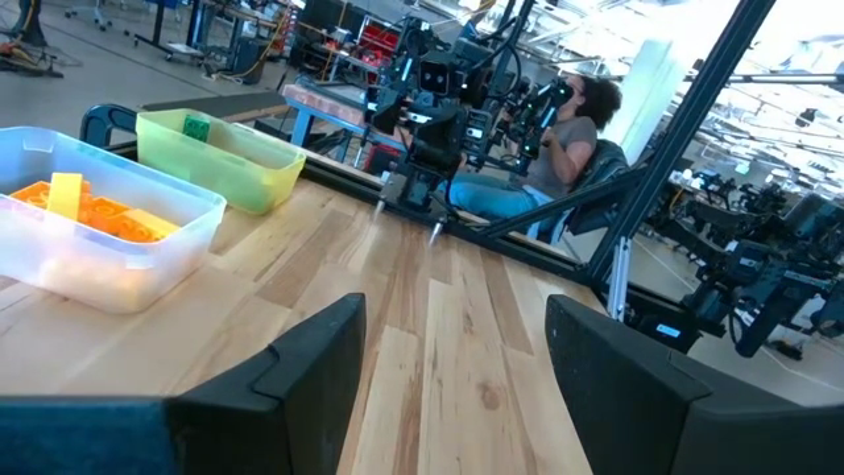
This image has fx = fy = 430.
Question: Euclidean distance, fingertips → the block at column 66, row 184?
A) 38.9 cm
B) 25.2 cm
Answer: A) 38.9 cm

